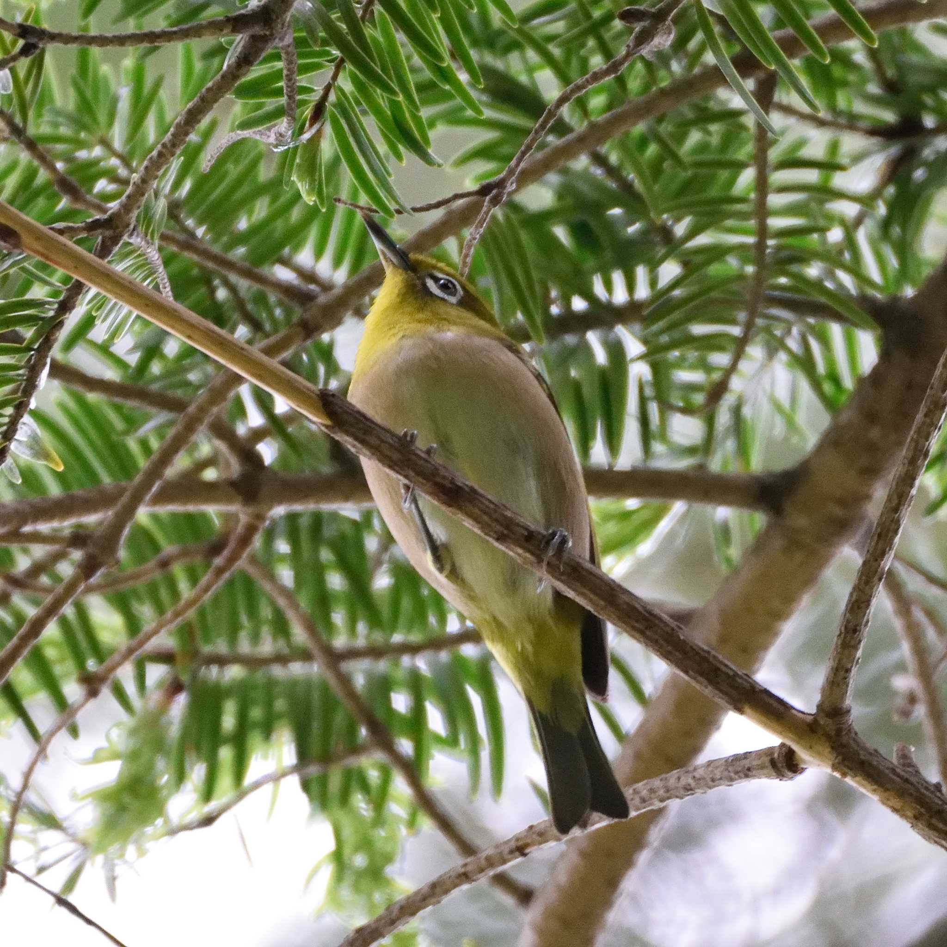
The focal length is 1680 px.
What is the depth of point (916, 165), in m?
0.30
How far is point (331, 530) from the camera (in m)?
0.32
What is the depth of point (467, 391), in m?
0.28
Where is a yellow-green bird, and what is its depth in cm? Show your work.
Pixel: (519, 468)
Endpoints: (372, 222), (604, 814)
Apparent size = sqrt((604 - 372)**2 + (814 - 222)**2) = 636 px
Real size ~ 10.8 cm
Depth = focal length * real size / apparent size = 1680 * 10.8 / 636 = 28.5 cm
